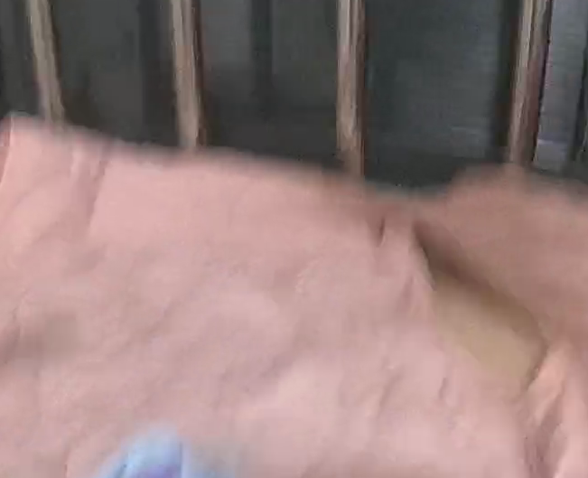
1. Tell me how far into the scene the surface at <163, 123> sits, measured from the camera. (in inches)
Approximately 23.4 inches.
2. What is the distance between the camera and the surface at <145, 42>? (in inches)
The surface at <145, 42> sits about 22.4 inches away.
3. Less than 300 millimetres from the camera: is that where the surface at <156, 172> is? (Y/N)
N.
